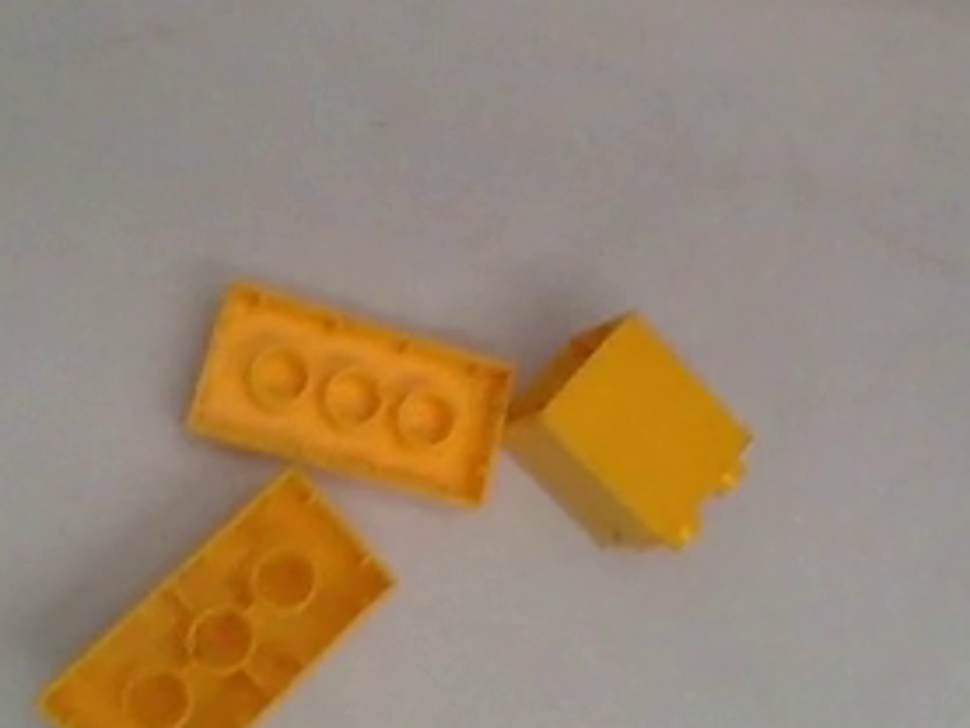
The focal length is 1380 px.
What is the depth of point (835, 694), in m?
0.322
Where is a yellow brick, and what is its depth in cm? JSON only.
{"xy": [215, 645], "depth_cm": 25.5}
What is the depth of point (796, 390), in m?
0.333
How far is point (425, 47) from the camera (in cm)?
31.4
